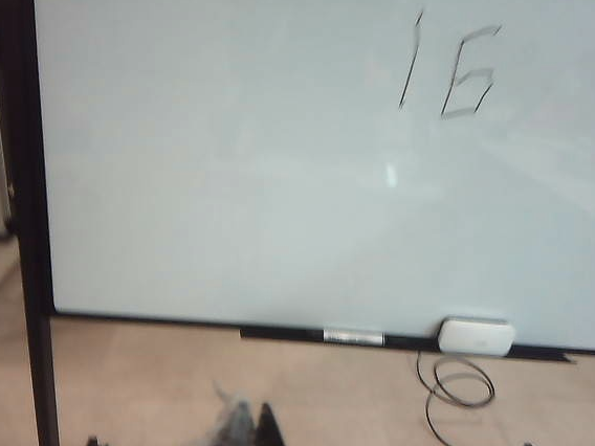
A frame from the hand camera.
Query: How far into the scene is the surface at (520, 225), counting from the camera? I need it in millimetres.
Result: That's 751mm.
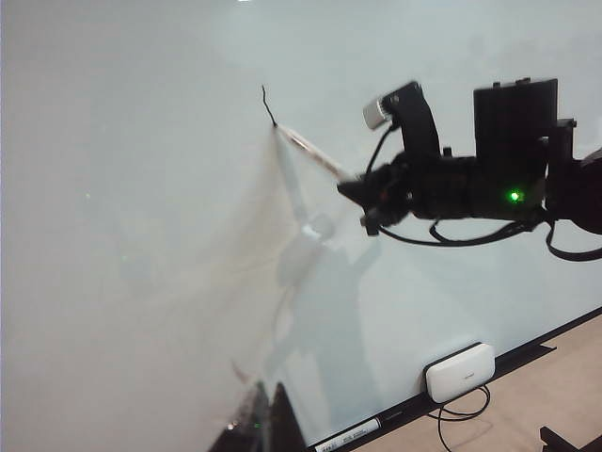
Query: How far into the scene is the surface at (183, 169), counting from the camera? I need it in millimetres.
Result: That's 489mm.
